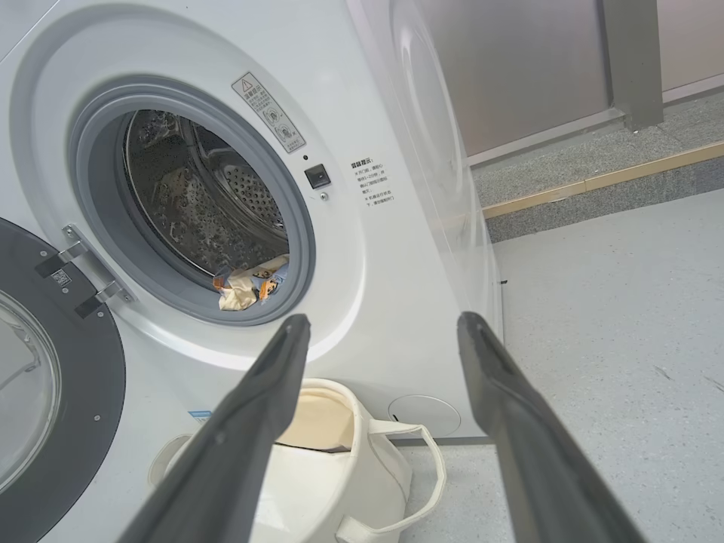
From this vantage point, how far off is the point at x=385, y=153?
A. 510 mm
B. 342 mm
B. 342 mm
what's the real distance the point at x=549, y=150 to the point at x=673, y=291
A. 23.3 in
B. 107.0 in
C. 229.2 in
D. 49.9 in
A. 23.3 in
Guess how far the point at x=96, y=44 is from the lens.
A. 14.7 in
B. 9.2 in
A. 14.7 in
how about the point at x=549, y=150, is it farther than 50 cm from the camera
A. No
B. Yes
B. Yes
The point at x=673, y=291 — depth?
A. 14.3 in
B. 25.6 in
B. 25.6 in
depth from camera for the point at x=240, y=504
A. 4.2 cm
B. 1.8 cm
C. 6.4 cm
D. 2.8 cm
C. 6.4 cm
